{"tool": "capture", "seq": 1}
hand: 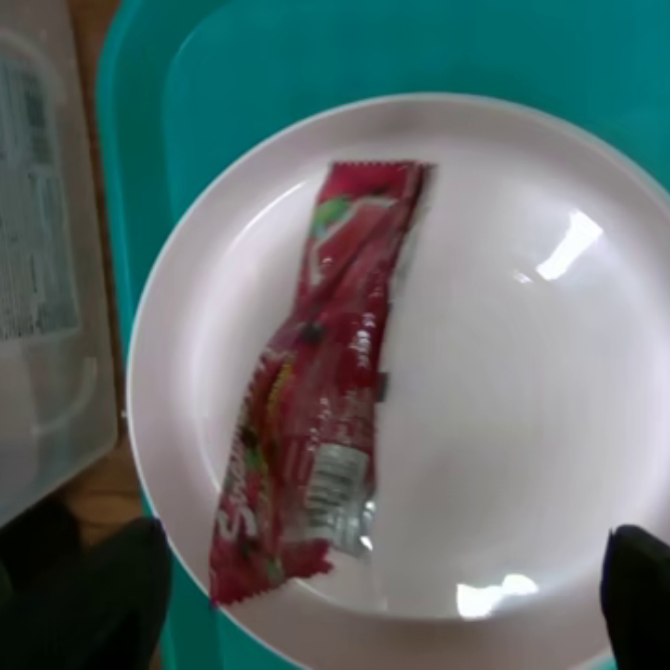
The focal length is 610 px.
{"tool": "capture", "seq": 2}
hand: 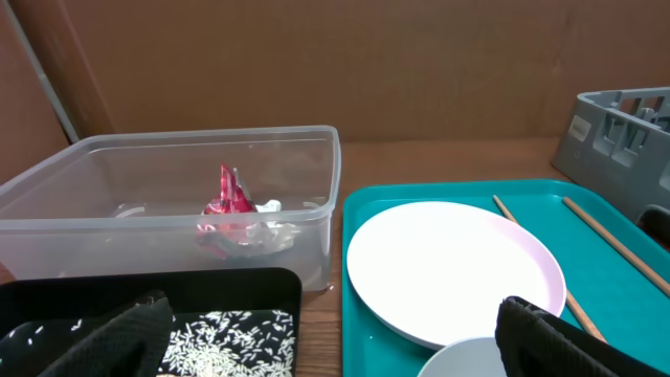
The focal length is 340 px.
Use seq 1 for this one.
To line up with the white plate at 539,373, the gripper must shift right.
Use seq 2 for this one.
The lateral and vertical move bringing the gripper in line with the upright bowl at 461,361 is 7.9 cm to the right and 11.8 cm down.
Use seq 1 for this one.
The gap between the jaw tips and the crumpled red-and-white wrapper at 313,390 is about 9.1 cm.
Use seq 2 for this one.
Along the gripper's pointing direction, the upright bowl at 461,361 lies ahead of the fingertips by 7.2 cm.
